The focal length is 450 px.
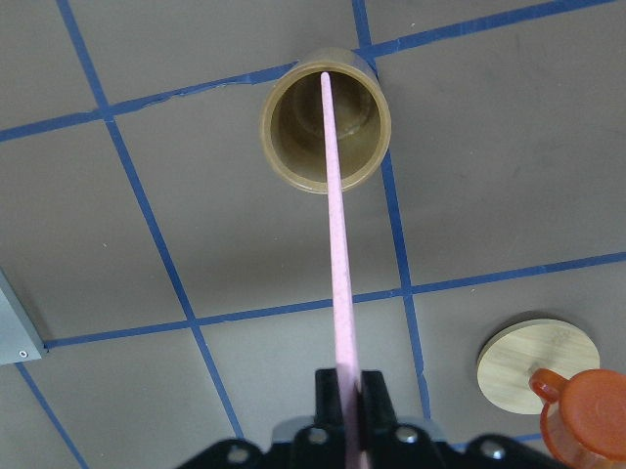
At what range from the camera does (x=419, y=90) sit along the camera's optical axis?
38.6cm

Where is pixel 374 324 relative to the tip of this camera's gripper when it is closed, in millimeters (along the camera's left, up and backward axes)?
(-52, -40, -333)

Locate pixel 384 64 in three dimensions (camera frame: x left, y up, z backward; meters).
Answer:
(-0.058, 0.142, -0.379)

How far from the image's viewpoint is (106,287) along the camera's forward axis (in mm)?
495

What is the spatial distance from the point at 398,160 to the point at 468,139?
0.063m

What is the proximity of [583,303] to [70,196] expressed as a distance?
528 millimetres

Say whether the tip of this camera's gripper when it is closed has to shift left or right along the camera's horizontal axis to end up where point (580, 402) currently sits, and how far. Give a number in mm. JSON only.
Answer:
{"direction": "right", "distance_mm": 190}

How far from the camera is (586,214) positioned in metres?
0.423

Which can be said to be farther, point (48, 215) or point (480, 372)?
point (480, 372)

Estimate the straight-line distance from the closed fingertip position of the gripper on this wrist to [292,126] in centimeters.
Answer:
26.0

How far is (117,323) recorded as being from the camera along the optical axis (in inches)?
20.28

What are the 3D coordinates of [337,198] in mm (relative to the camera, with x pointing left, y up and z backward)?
(-11, 17, -211)

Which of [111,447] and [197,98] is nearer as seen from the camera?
[197,98]

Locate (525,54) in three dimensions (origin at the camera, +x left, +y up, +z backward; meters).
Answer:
(-0.171, 0.147, -0.368)

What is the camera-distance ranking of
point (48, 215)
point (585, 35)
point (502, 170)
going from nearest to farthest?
1. point (585, 35)
2. point (502, 170)
3. point (48, 215)

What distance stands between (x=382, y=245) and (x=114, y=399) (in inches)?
15.35

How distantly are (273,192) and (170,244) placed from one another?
123mm

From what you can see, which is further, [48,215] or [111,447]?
[111,447]

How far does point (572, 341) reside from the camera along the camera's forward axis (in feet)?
1.547

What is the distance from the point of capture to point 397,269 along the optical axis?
1.513ft

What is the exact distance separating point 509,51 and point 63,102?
38.8cm

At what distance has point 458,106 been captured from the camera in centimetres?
38.9

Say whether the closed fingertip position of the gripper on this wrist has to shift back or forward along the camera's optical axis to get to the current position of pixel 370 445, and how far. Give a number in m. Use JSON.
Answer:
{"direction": "back", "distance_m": 0.040}

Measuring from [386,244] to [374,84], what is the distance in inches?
8.33

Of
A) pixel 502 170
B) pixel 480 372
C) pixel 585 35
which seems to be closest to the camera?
pixel 585 35

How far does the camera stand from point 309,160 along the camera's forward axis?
0.337 metres

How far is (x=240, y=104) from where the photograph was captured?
401mm
